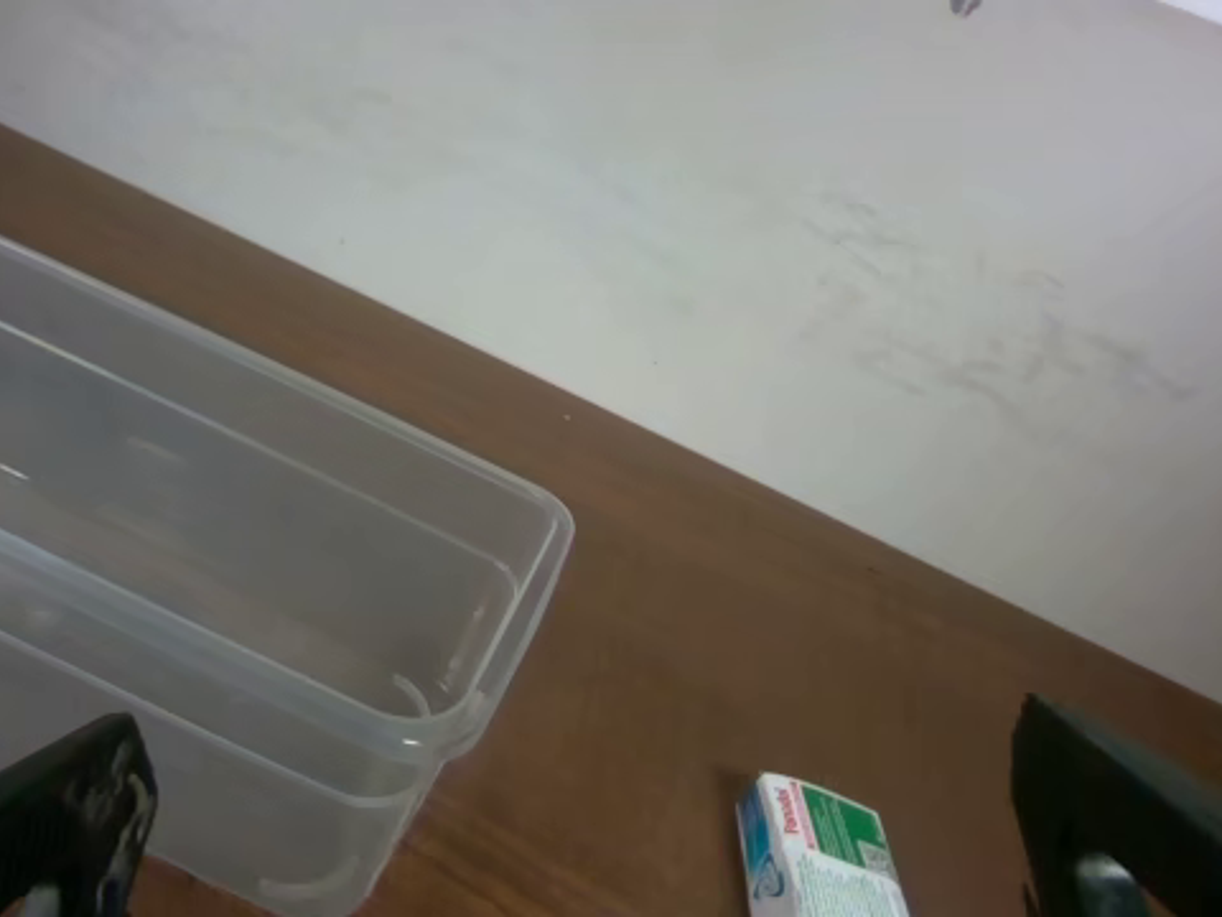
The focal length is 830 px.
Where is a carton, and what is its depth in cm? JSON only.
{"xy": [823, 854], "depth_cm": 29.3}
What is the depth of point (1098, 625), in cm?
62.8
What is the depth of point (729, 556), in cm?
52.1
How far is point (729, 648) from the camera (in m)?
0.437
